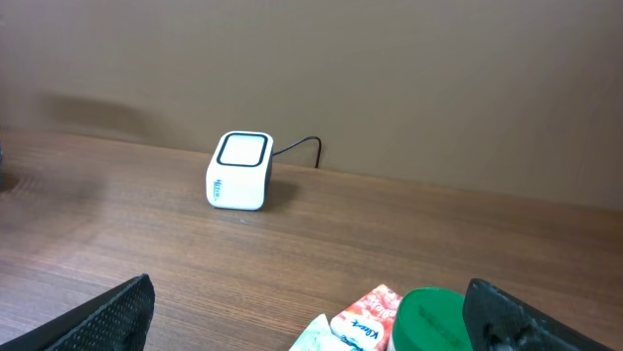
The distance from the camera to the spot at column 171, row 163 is 63 cm.
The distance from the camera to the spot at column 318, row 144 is 63 cm.
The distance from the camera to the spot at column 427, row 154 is 59 cm.
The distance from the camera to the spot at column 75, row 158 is 63 cm.
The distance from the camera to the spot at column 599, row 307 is 35 cm.
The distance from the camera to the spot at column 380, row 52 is 54 cm.
